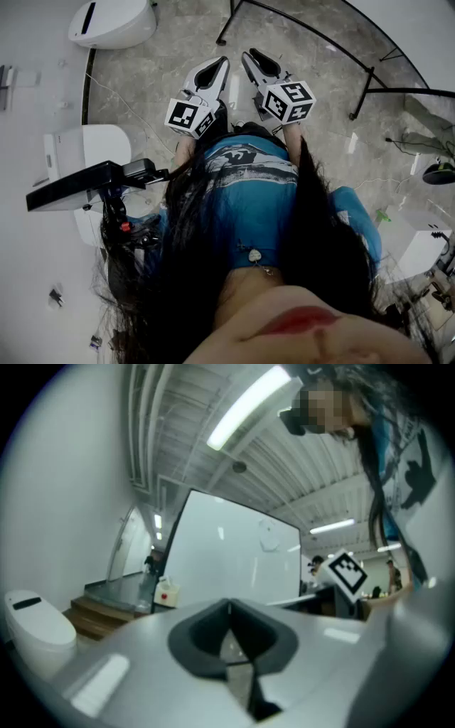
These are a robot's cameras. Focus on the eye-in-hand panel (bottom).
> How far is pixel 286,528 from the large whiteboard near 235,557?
I'd say 683 millimeters.
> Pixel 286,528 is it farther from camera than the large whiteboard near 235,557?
Yep.
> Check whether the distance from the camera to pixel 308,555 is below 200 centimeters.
Nope.
